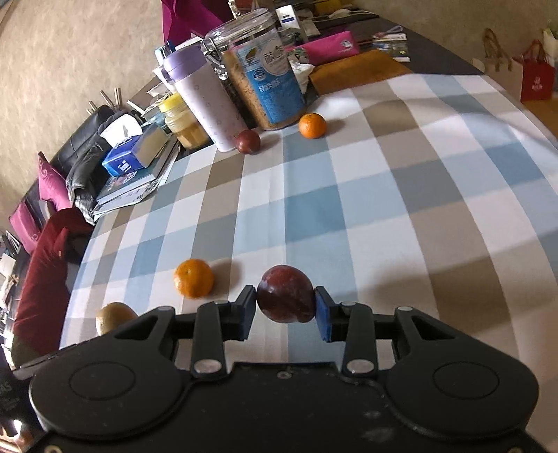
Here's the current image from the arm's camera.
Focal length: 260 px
Operator: Given 10 centimetres, is the point at (244, 344) nearer the camera than that?
Robot: no
Operator: The point at (250, 268) vs the point at (144, 282): is the first one farther from the camera?
Robot: no
Operator: Of the two, the point at (455, 118) and the point at (117, 150), which one is farther back? Answer in a sentence.
Robot: Measured from the camera, the farther of the point at (455, 118) and the point at (117, 150) is the point at (117, 150).
Operator: Figure out whether the point at (382, 107) or the point at (391, 217) is nearer the camera. Answer in a sentence.
Robot: Depth-wise, of the point at (391, 217) and the point at (382, 107), the nearer is the point at (391, 217).
Operator: What distance is there between the point at (455, 118) and the point at (144, 282) in cm? Answer in a sentence.
Robot: The vector from the point at (455, 118) to the point at (144, 282) has a length of 48.2 centimetres.
